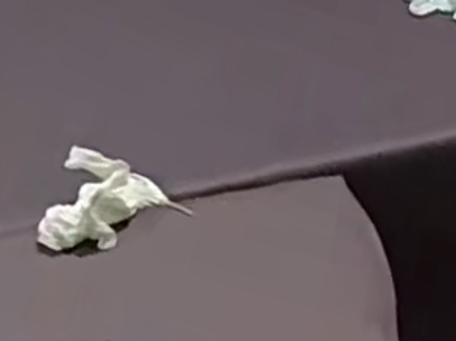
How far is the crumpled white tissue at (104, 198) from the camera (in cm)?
56.2
